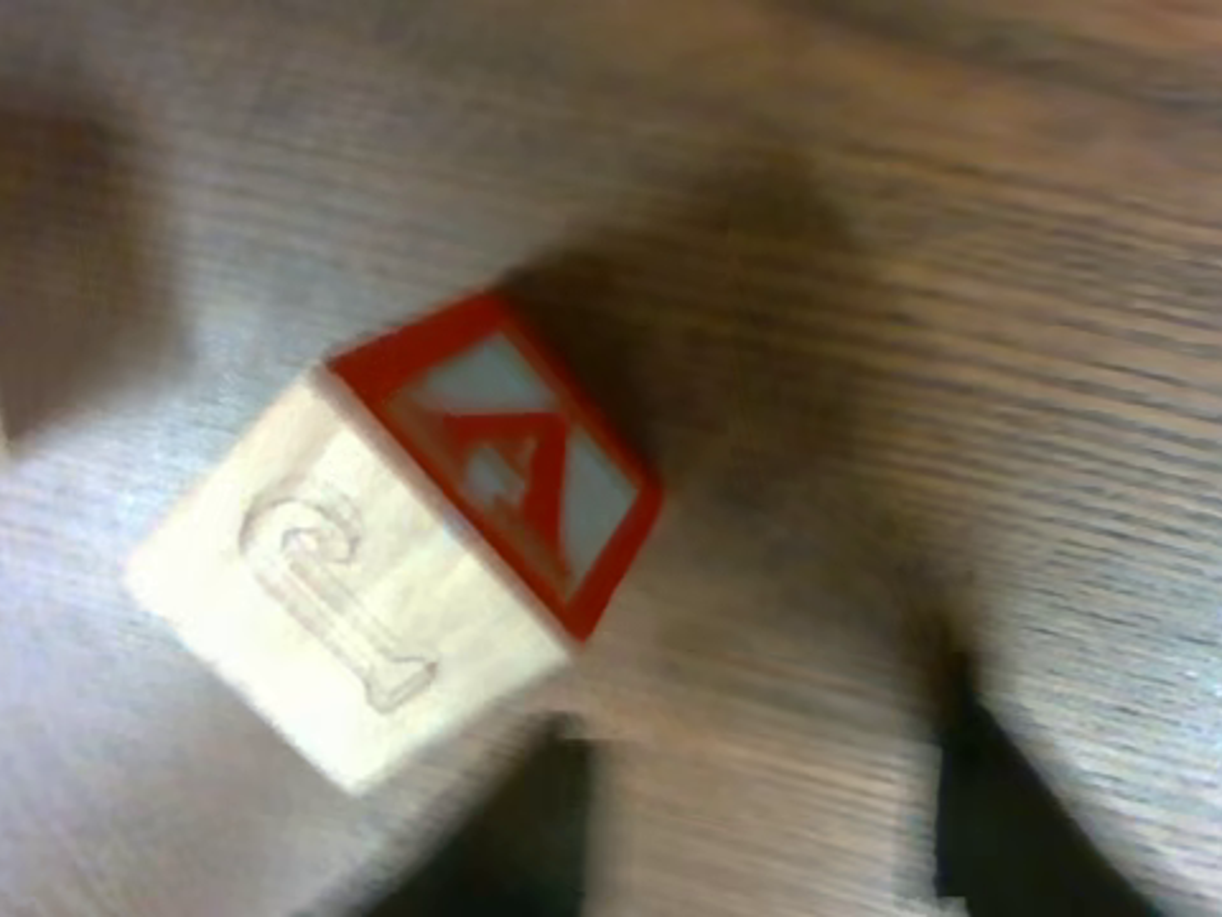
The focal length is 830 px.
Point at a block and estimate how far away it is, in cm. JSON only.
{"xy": [385, 564], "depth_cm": 6.5}
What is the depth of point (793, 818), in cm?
10.7
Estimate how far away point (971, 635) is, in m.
0.092
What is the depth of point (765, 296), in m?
0.082
